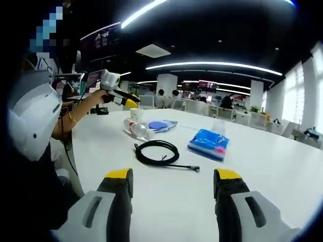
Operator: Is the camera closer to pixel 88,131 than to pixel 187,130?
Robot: Yes.
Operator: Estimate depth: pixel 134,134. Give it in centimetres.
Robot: 39.9 cm.
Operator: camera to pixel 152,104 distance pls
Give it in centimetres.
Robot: 293.7 cm.
